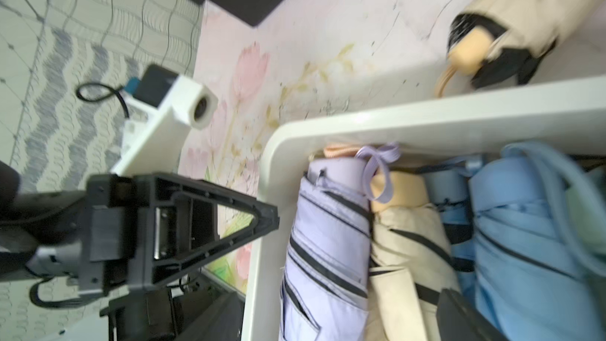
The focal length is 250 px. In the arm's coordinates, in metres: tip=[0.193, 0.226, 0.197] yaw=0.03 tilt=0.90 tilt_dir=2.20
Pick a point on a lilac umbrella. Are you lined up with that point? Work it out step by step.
Lilac umbrella: at (330, 236)
Going straight down, the gripper lands at: (399, 280)
Gap right in the picture ~ -0.038 m
Gap up in the picture ~ 0.023 m
Picture right, in the arm's axes = (cos(yaw), sin(yaw)) = (cos(0.03), sin(0.03)) = (1.000, 0.030)
Picture up, in the arm's axes = (-sin(yaw), cos(yaw)) = (-0.030, 1.000)
Move = gap right * picture right + gap up * picture up = -0.038 * (1.000, 0.030) + 0.023 * (-0.030, 1.000) = (-0.039, 0.022) m
Goal = tip + move = (0.193, 0.226) + (-0.039, 0.022) = (0.154, 0.248) m
Length of the move = sqrt((-0.039)**2 + 0.022**2) = 0.045 m
Lined up (within 0.02 m)? 0.045 >= 0.02, so no
